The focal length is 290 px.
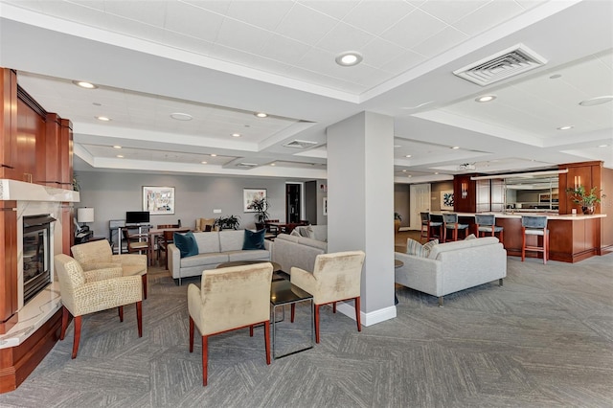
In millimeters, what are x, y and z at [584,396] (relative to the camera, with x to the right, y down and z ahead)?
(2066, 1426, 2182)

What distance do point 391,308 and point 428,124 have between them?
255 centimetres

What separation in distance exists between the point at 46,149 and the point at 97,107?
2.56 feet

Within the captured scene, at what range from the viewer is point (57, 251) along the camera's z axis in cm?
376

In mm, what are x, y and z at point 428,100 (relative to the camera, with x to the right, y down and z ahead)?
(1293, -1101, 3111)

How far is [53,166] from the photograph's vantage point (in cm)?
368

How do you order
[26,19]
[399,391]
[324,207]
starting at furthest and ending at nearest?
[324,207] → [399,391] → [26,19]

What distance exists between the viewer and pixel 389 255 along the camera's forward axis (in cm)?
367

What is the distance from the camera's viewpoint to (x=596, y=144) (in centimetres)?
536

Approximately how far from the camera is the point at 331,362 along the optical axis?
2654 mm

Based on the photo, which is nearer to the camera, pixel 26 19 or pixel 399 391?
pixel 26 19

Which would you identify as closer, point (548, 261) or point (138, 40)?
point (138, 40)

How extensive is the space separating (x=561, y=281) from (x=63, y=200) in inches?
307

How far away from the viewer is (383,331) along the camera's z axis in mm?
3254

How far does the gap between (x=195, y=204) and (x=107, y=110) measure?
21.0 ft

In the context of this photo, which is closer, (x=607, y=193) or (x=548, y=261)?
(x=548, y=261)

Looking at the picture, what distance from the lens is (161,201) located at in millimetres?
9477

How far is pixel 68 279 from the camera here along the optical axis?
9.26 ft

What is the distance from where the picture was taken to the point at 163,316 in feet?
12.2

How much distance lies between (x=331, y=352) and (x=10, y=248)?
2.97 metres

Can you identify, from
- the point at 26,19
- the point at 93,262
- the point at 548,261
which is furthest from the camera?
the point at 548,261

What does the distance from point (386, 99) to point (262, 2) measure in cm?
173

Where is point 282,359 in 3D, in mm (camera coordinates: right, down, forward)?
(-225, 1434, 2707)
